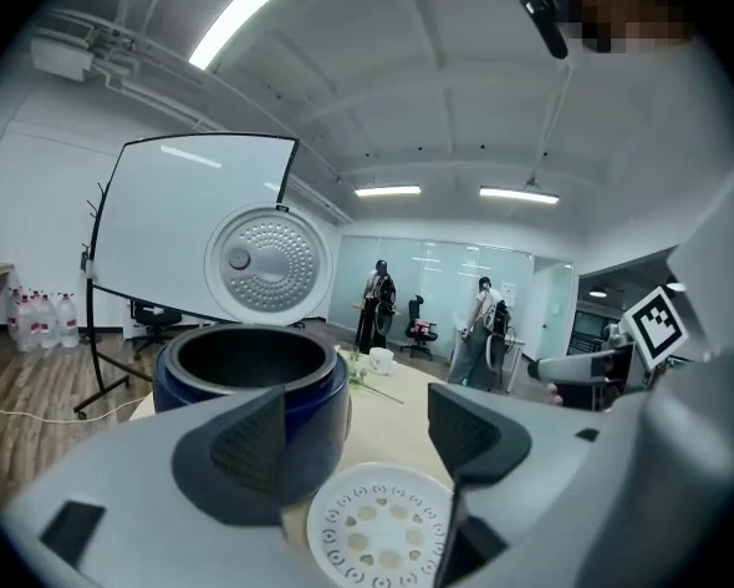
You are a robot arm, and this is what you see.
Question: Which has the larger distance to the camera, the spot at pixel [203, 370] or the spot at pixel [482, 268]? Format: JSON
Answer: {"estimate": "spot at pixel [482, 268]"}

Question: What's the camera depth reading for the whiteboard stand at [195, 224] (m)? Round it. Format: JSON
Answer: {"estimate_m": 0.6}

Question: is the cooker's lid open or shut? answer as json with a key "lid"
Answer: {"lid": "open"}

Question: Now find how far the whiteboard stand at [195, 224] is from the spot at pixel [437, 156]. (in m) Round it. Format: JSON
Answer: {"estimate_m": 3.6}

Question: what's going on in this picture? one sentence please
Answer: a gripper is reaching over a table with a cooker and a white plate-like disc with holes on it, in an office-like room with a whiteboard and two people in the background.

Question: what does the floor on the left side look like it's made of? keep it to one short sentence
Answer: it looks like wood or wood-effect planks.

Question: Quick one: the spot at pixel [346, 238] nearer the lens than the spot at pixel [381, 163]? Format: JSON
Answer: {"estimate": false}

